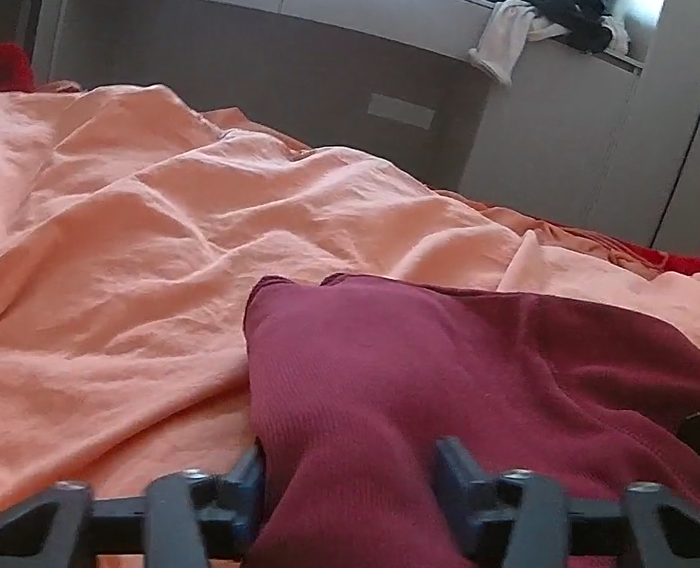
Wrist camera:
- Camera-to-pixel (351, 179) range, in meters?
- Around 0.59 m.
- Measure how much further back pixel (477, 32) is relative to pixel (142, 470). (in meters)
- Around 1.34 m.
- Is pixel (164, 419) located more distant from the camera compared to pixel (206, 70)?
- No.
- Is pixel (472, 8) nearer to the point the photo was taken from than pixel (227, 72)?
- Yes.
